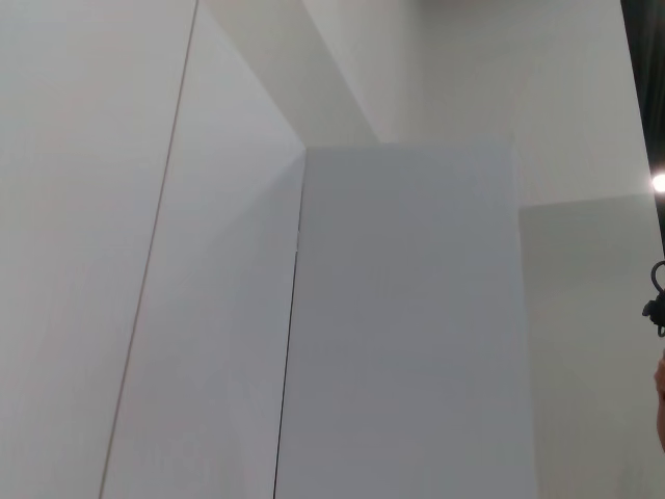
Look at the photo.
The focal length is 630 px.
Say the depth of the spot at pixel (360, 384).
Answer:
40.4 inches
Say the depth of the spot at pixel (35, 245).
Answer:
22.7 inches
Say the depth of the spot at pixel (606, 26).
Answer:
93.6 inches
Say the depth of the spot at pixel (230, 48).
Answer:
39.4 inches
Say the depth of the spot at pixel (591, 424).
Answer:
72.8 inches
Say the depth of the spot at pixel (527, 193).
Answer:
88.6 inches
